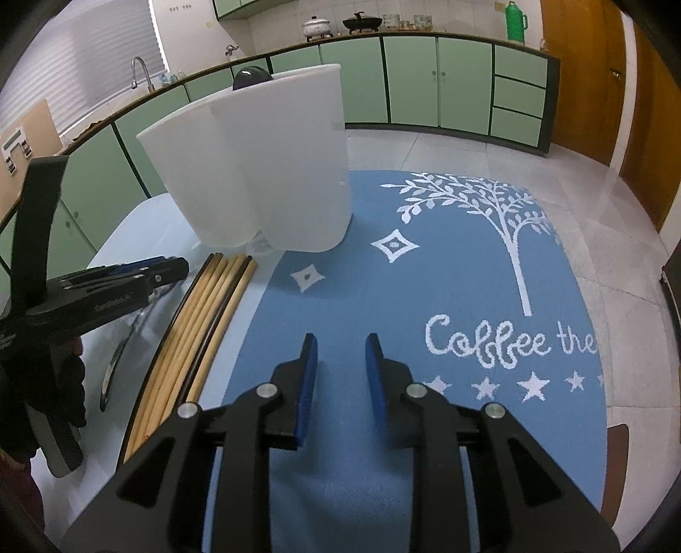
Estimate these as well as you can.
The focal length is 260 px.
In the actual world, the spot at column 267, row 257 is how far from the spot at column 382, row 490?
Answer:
16.8 centimeters.
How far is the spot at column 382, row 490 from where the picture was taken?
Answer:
8.6 centimeters.
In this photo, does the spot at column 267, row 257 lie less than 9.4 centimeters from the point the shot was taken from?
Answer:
No.
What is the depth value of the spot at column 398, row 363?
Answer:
9.4 centimeters.
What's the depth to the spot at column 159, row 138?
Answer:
12.1 centimeters.
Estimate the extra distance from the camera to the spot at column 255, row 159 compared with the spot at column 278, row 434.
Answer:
6.8 centimeters.
